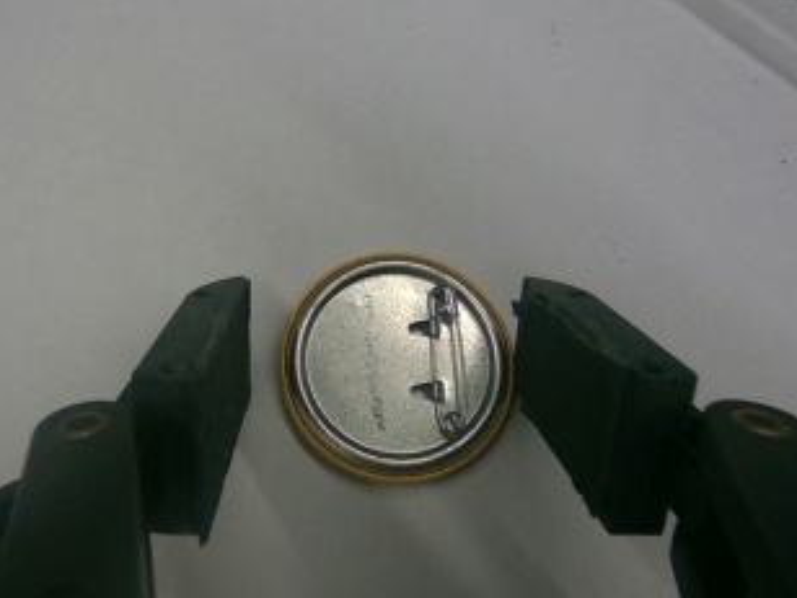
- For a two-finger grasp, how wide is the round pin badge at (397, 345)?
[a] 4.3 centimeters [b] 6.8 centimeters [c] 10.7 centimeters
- a
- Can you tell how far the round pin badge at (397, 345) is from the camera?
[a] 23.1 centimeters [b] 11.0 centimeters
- b
